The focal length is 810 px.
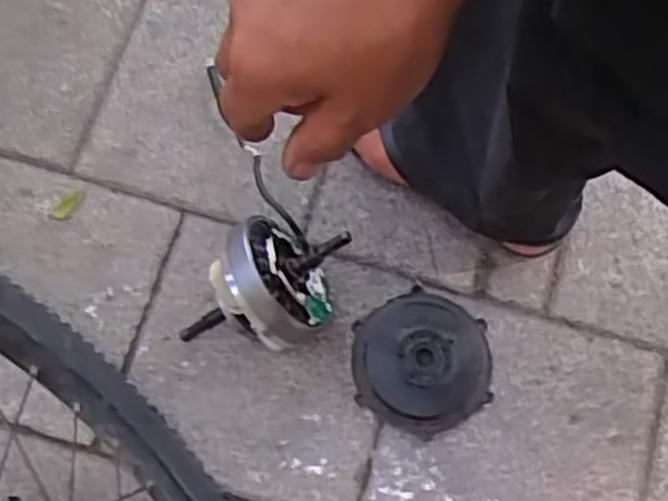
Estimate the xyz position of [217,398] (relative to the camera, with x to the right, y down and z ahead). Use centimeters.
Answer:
(-11.1, 14.0, 76.7)

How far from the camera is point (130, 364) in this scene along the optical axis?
768 mm

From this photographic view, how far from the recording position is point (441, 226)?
0.819 metres

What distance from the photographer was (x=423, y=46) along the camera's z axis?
12.69 inches

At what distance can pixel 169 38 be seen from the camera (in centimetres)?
85.7

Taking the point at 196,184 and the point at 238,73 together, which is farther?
the point at 196,184

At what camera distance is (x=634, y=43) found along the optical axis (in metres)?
0.473

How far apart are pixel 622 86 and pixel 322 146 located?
212 mm

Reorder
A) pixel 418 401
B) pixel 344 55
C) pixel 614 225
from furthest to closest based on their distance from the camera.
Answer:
pixel 614 225
pixel 418 401
pixel 344 55

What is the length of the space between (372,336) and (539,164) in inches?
10.08

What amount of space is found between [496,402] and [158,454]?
0.316m

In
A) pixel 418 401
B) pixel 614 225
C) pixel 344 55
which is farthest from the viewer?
pixel 614 225

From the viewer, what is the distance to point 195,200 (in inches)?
31.99

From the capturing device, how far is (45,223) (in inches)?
31.43

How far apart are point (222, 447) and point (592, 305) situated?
38.5 centimetres

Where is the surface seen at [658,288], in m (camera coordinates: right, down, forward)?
(0.323, 0.038, 0.819)

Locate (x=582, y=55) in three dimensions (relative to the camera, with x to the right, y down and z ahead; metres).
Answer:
(0.147, -0.115, 0.486)

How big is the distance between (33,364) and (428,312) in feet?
1.187

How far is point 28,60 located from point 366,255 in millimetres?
408

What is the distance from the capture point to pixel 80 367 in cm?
67.1

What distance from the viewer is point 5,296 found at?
636mm

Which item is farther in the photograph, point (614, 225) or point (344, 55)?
point (614, 225)

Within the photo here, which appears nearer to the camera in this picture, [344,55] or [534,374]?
[344,55]
